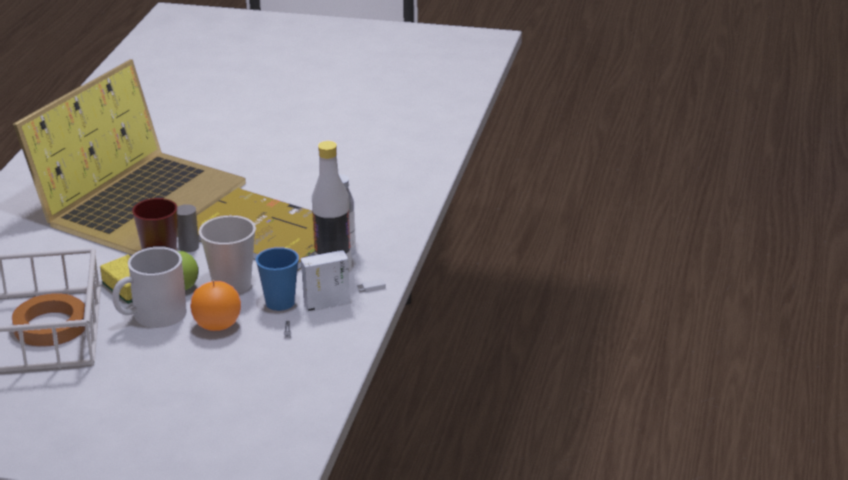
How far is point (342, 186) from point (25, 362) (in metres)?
0.567

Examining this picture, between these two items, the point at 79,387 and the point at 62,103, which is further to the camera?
the point at 62,103

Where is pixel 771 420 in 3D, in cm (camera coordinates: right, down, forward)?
(76.4, 39.7, 371.9)

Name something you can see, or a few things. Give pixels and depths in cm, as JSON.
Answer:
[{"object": "plug", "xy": [372, 285], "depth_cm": 274.2}, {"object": "cup", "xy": [278, 277], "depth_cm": 265.6}]

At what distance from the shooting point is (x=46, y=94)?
17.053 ft

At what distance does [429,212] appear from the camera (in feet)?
9.717

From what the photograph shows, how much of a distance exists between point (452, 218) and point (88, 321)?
2.060m

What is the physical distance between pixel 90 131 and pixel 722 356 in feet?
5.428

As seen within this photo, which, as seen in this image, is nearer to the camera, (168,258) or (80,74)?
(168,258)

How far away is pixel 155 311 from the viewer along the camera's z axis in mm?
2646

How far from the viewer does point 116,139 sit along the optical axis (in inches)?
120.16

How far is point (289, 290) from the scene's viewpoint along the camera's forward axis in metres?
2.681

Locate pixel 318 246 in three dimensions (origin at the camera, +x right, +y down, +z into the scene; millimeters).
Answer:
(-172, 11, 2759)

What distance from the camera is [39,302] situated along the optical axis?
268.5 centimetres

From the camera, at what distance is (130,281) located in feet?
8.626

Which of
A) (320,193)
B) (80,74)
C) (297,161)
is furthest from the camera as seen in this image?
(80,74)

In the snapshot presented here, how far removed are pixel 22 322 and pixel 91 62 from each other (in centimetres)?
287.8

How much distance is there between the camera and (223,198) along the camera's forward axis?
298.7 cm
